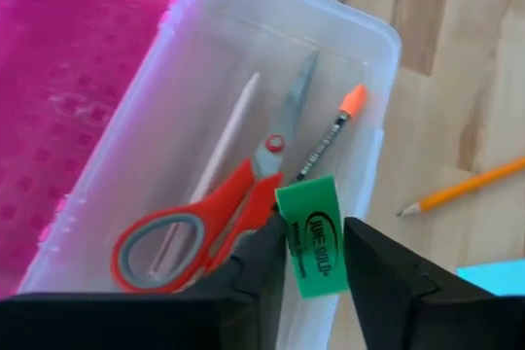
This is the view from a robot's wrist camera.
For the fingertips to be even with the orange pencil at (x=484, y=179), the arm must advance 10.2cm.
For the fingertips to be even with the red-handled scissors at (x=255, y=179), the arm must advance 7.3cm.
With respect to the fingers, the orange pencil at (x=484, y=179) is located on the right.
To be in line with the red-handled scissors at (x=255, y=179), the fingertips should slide 3.1cm left.
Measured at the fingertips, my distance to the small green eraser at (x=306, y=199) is 1.5cm.
